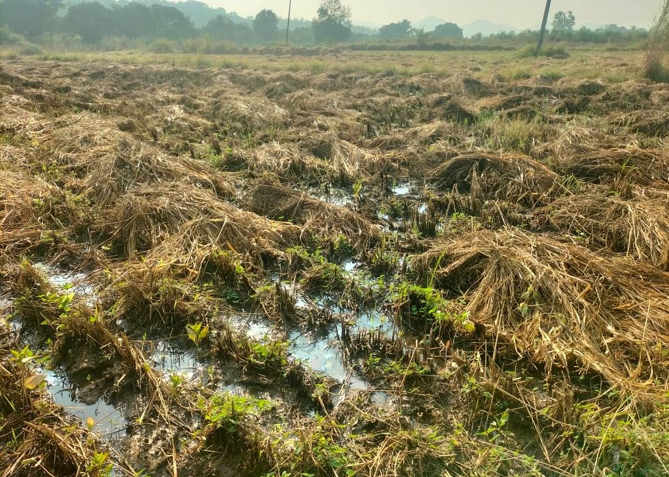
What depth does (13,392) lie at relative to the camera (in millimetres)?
2170

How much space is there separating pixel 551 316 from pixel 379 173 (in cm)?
336

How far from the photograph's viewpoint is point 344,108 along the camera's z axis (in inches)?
378

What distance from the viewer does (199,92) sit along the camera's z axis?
1182 cm

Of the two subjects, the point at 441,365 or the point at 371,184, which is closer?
the point at 441,365

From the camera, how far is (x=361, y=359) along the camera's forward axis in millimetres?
2650

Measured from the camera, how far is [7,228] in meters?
3.79

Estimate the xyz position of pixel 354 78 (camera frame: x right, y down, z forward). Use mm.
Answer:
(721, -5663, 14242)

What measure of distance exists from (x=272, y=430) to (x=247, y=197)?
313 cm

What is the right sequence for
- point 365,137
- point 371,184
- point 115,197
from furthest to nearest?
1. point 365,137
2. point 371,184
3. point 115,197

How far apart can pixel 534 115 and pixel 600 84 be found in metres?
3.33

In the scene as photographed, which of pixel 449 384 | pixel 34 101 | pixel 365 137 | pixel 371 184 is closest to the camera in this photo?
pixel 449 384

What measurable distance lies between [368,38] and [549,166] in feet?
206

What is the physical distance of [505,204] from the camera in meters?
4.48

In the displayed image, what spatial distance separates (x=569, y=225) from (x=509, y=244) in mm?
1070

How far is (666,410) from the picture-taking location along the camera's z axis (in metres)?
2.05

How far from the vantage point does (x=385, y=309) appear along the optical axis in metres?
3.12

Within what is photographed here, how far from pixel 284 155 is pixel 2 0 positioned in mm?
55163

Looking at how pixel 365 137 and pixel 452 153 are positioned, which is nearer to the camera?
pixel 452 153

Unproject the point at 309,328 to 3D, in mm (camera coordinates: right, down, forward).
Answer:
(-182, 659, 2941)

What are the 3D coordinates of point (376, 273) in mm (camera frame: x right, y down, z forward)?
(370, 311, 3529)

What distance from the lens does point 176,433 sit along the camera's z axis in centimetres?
213

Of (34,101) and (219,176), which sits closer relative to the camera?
(219,176)
